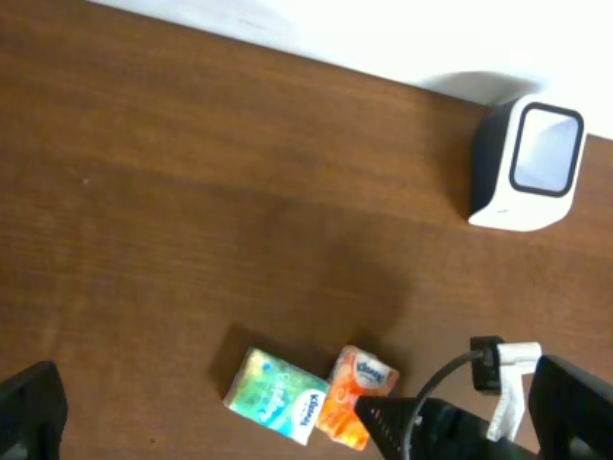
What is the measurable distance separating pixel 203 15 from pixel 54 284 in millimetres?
280

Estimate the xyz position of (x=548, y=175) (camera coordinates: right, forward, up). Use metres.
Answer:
(0.235, 0.459, 0.053)

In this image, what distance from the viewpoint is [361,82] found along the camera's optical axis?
0.502 meters

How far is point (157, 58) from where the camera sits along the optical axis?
445 millimetres

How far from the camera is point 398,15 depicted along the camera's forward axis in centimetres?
41.2

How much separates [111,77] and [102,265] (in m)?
0.174

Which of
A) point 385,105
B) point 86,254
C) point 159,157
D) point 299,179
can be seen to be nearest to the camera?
point 86,254

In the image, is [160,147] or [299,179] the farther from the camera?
[299,179]

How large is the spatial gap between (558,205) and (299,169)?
0.258 metres

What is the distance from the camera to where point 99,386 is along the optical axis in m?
0.386

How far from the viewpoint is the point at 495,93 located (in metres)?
0.520

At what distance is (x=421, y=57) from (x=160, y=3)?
257mm

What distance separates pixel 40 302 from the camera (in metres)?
0.383

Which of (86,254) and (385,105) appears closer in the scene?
(86,254)

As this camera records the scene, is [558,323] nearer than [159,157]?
No

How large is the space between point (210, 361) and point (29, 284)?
0.531ft

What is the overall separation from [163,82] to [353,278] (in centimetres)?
26.1

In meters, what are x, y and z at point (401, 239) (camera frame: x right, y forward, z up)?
(0.096, 0.484, -0.009)

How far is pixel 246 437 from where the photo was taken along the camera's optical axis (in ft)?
1.349

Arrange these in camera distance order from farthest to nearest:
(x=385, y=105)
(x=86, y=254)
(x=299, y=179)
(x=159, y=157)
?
(x=385, y=105) > (x=299, y=179) > (x=159, y=157) > (x=86, y=254)

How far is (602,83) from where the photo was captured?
0.476m

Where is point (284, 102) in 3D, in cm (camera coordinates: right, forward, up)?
(-2.2, 47.4, 12.9)

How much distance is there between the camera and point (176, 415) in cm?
39.9
